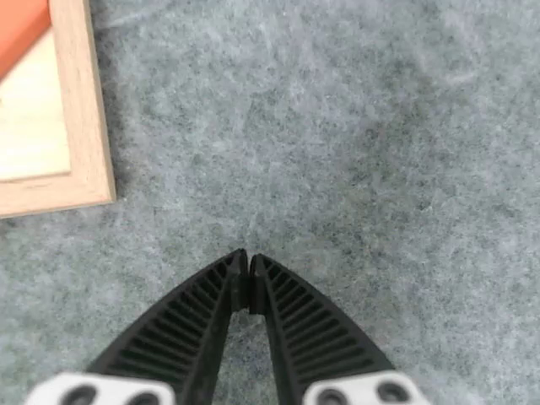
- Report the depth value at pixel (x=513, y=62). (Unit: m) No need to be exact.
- 0.16 m
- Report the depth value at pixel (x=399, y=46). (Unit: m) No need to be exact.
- 0.15 m
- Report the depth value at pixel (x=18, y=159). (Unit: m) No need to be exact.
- 0.12 m
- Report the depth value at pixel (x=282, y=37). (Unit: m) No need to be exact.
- 0.14 m
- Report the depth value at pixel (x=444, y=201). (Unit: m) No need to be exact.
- 0.15 m
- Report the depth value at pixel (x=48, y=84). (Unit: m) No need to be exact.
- 0.13 m
